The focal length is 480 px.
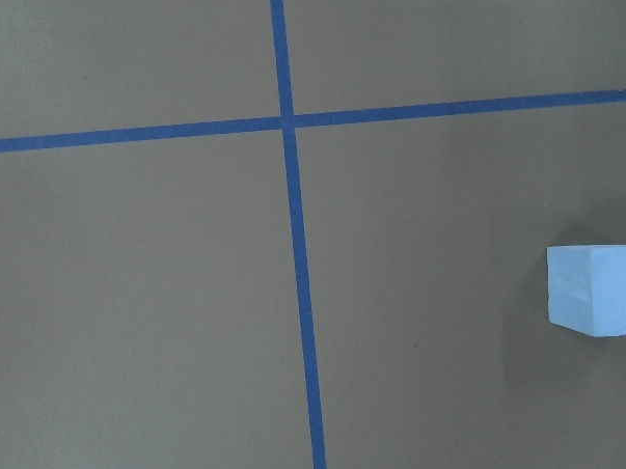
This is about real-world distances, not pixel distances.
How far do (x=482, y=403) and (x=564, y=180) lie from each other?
192mm

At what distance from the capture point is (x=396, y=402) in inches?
15.23

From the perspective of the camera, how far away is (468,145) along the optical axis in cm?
38.6

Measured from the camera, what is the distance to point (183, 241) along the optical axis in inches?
14.88

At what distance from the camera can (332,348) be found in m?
0.384

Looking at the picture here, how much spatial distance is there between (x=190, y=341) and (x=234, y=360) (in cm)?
3.7

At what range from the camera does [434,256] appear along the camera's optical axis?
0.386 meters

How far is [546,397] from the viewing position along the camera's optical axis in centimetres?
39.2

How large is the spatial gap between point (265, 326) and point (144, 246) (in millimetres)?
113

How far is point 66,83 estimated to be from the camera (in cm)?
37.3

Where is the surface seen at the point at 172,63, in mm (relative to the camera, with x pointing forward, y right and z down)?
(376, -109, -133)

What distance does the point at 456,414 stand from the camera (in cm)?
38.9

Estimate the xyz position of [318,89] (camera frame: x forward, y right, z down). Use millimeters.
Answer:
(380, 4, -114)

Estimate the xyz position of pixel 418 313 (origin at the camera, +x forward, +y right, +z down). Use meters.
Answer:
(0.387, 0.085, 0.064)

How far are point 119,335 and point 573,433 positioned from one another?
1.227 ft

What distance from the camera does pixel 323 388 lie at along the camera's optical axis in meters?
0.384

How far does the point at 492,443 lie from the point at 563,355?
9.2 cm

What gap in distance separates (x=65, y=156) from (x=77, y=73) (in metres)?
0.065
